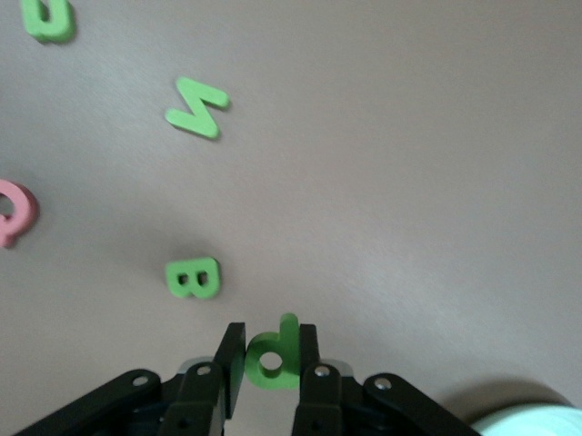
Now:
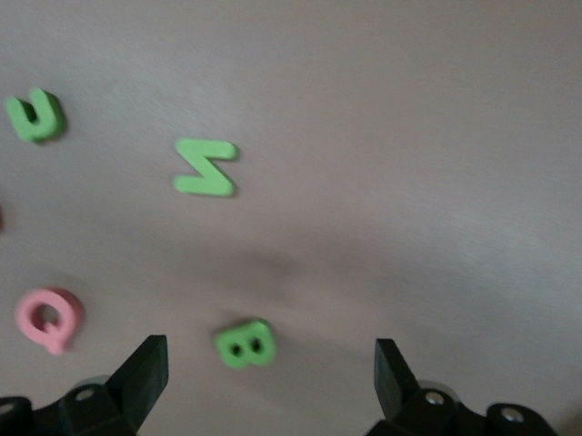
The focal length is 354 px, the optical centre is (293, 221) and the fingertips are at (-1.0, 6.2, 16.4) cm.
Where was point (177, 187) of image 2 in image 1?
[168, 118]
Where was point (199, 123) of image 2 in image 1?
[203, 68]
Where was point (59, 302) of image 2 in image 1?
[18, 196]
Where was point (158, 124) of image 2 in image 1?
[164, 59]
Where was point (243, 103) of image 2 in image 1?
[245, 63]
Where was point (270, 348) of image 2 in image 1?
[214, 283]
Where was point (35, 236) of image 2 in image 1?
[11, 129]
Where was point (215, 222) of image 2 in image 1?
[194, 158]
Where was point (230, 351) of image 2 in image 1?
[177, 279]
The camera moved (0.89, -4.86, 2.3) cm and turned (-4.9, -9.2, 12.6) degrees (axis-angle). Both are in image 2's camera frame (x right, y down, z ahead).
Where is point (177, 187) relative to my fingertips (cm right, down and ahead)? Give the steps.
In image 1: (168, 118)
Lens distortion: small
Without the rotation = (168, 118) rotated by (4.9, 9.2, -12.6) degrees = (204, 114)
Parallax in y = 114 - 187 = -73 px
Pixels from centre = 114 - 221 = -107 px
Depth = (focal length × move down - pixels from centre × move ahead) / parallax = (354 × (-4.86) - (-107) × 2.3) / (-73) = (-1720.44 - (-246.1)) / (-73) = -1474.34 / (-73) = 20.2 cm
Right of the camera = (x - centre x) × depth / focal length = (177 - 293) × 20.2 / 354 = -6.6 cm
Down from the camera = (y - centre y) × depth / focal length = (187 - 221) × 20.2 / 354 = -1.9 cm
Offset = (right, down, depth) - fingertips = (-6.6, -1.9, 20.2) - (-1.0, 6.2, 16.4) = (-5.6, -8.1, 3.8) cm
Would closing now pinch that exact spot? no
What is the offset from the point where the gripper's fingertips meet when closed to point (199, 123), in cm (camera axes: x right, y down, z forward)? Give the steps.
In image 1: (203, 68)
Lens distortion: small
Without the rotation = (203, 68) rotated by (4.9, 9.2, -12.6) degrees = (225, 55)
Parallax in y = 55 - 123 = -68 px
Pixels from centre = 55 - 221 = -166 px
Depth = (focal length × move down - pixels from centre × move ahead) / parallax = (354 × (-4.86) - (-166) × 2.3) / (-68) = (-1720.44 - (-381.8)) / (-68) = -1338.64 / (-68) = 19.7 cm
Right of the camera = (x - centre x) × depth / focal length = (199 - 293) × 19.7 / 354 = -5.2 cm
Down from the camera = (y - centre y) × depth / focal length = (123 - 221) × 19.7 / 354 = -5.5 cm
Offset = (right, down, depth) - fingertips = (-5.2, -5.5, 19.7) - (-1.0, 6.2, 16.4) = (-4.2, -11.7, 3.3) cm
Would closing now pinch that exact spot? no
